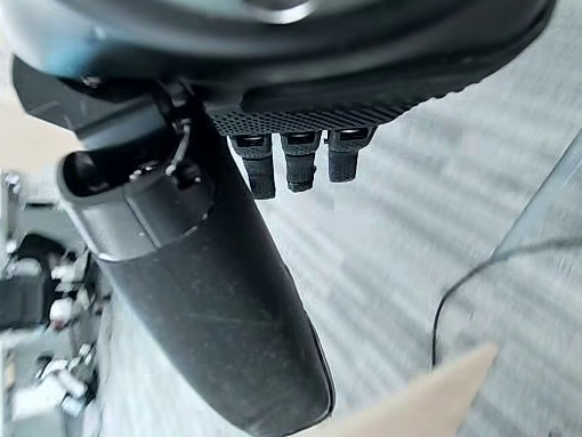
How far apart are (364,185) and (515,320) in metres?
0.383

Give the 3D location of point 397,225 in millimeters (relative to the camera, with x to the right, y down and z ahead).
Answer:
(222, 15, 755)

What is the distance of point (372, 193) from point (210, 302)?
0.772 m

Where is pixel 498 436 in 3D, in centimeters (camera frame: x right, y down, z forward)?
(34.1, 36.2, 60.3)

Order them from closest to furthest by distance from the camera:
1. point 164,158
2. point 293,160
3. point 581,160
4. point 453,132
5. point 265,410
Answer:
point 164,158
point 265,410
point 293,160
point 581,160
point 453,132

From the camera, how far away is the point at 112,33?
0.148ft

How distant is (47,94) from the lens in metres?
0.053

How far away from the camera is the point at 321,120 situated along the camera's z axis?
0.080m

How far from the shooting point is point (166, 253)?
5.4cm

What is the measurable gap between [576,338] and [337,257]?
46.2cm

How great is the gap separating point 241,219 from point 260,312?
0.019m

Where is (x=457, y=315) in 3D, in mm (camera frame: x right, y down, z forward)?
(299, 177, 660)

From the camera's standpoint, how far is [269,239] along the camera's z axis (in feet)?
0.233

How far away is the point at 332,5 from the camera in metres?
0.047

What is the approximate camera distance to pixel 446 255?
0.677 m

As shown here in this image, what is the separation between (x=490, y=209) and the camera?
61.8 cm

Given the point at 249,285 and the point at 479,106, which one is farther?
the point at 479,106

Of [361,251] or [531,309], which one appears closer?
[531,309]

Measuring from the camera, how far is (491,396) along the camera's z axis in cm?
60.9

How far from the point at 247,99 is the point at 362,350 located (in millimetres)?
842

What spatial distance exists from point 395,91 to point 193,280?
1.93 inches

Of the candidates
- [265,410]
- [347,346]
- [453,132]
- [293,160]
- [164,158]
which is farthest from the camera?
[347,346]

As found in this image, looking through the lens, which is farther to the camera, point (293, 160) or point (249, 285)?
point (293, 160)
